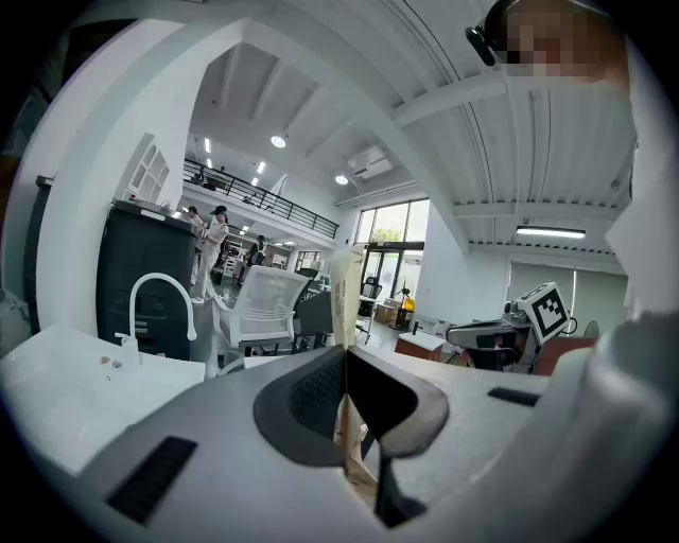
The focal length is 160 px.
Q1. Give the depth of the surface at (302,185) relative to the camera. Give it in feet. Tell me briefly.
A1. It's roughly 19.9 ft from the lens.

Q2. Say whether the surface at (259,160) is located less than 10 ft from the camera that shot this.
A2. Nope

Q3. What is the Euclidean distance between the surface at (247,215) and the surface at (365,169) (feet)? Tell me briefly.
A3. I'd say 14.1 ft.

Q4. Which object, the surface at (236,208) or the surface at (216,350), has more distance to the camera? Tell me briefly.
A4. My answer is the surface at (236,208).

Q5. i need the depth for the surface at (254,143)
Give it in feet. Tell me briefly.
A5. About 14.1 ft.

